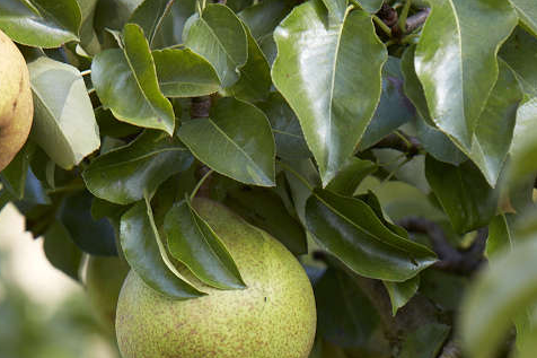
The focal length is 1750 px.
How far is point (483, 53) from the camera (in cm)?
73.5
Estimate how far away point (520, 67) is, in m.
0.77
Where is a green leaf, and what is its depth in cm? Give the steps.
Location: (328, 79)
Edge pixels: (319, 2), (333, 176)
Size in the image = √((333 - 319)² + (176 - 2)²) = 175 px
Actual size ≈ 7.3 cm
Distance = focal length × actual size / size in the image = 1750 × 7.3 / 175 = 73.0 cm
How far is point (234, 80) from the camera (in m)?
0.76
